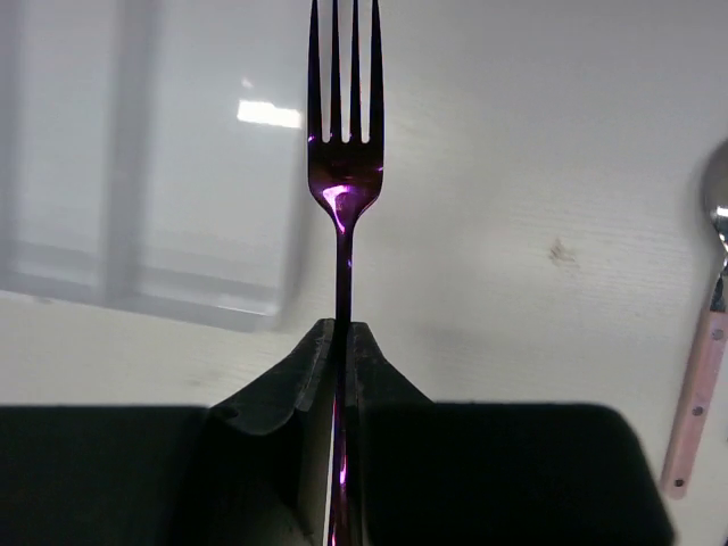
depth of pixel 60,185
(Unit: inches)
10.6 inches.
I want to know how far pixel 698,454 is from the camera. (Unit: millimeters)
262 millimeters.
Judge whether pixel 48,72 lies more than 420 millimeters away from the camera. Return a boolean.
False
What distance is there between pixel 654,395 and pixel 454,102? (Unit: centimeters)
20.6 centimeters.
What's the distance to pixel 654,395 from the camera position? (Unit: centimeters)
25.9 centimeters.
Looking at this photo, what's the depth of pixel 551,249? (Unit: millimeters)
252 millimeters.
